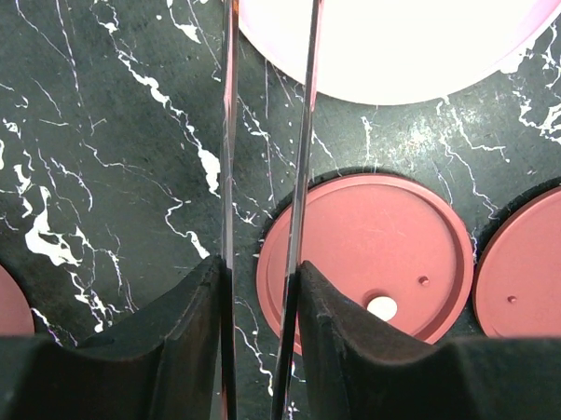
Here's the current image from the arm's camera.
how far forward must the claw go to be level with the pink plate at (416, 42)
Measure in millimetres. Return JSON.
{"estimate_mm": 134}

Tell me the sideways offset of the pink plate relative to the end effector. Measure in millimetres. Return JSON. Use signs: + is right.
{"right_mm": 86}

